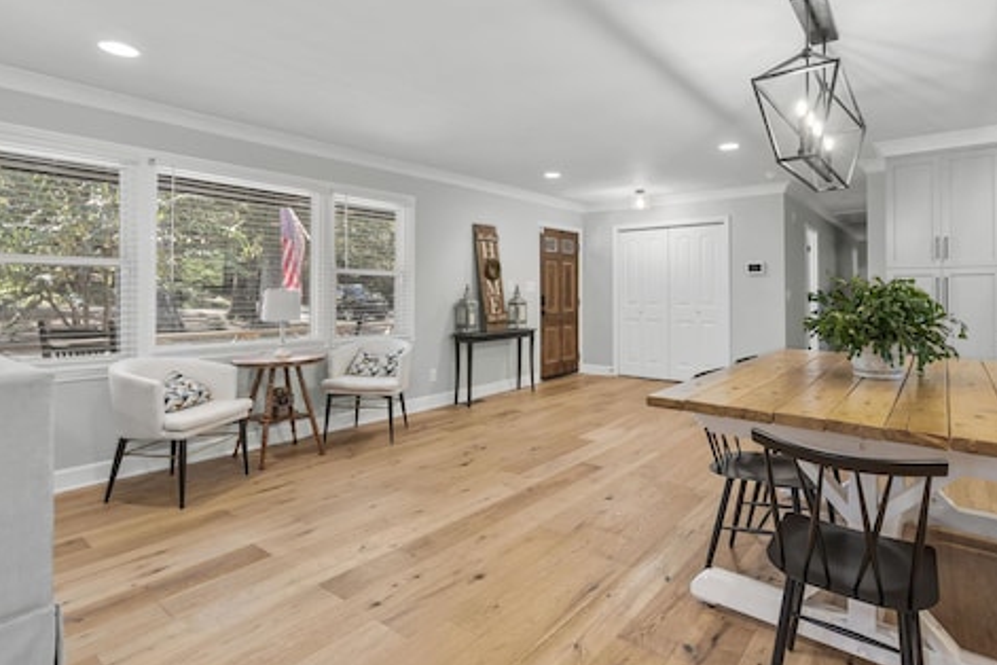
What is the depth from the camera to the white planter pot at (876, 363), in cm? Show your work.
Edges: (850, 361), (908, 362)
Actual size across the view ~ 23.9 cm
Apparent size = sqrt((908 - 850)**2 + (362 - 361)**2) = 58 px
Focal length ~ 540 px
Depth = focal length * actual size / apparent size = 540 * 23.9 / 58 = 222.5 cm
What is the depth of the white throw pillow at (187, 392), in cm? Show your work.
Edges: (164, 392), (210, 393)
Actual size across the view ~ 28.6 cm
Apparent size = sqrt((210 - 164)**2 + (393 - 392)**2) = 46 px
Depth = focal length * actual size / apparent size = 540 * 28.6 / 46 = 335.7 cm
